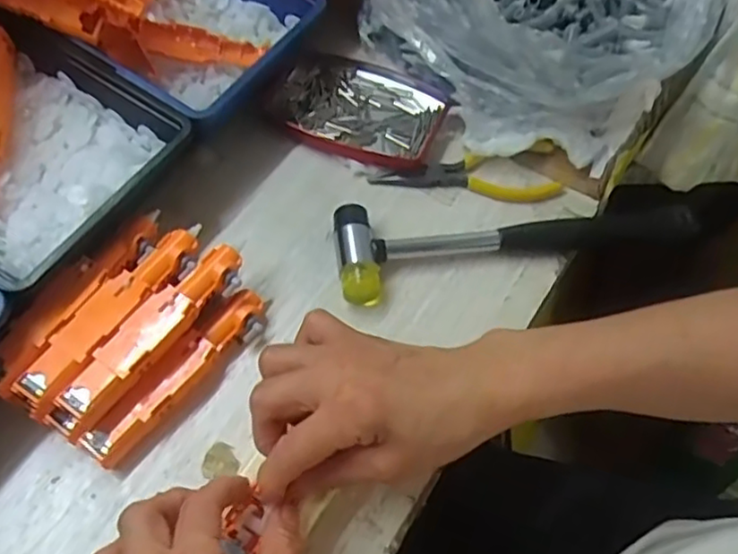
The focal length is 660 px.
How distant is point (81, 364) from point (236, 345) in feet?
0.276

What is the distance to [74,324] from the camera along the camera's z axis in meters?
0.349

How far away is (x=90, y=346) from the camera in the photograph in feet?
1.126

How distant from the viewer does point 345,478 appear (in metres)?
0.302

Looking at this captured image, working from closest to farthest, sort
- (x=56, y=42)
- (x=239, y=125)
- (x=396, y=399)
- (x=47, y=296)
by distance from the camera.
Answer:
(x=396, y=399), (x=47, y=296), (x=56, y=42), (x=239, y=125)

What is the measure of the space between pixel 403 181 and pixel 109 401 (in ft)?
0.759

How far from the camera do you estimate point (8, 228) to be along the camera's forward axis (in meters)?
0.379

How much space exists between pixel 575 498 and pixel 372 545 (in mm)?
301

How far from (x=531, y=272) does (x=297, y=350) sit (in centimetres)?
17.3

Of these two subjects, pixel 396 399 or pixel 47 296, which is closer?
pixel 396 399

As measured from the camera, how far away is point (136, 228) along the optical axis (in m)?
0.386

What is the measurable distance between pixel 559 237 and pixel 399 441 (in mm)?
204

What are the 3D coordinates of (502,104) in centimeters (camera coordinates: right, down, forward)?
(9.1, -11.7, 44.8)

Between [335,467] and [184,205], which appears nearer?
[335,467]

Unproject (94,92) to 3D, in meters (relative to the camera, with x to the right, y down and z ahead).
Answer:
(-0.170, -0.114, 0.411)

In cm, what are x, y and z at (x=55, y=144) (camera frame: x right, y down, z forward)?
(-19.3, -8.1, 40.8)

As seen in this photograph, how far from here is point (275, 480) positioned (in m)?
0.297

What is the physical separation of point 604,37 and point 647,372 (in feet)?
0.810

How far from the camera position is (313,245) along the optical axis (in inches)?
16.81

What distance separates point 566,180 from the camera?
454 millimetres

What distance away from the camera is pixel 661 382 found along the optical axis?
31.7 cm

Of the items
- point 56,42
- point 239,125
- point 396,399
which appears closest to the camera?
point 396,399
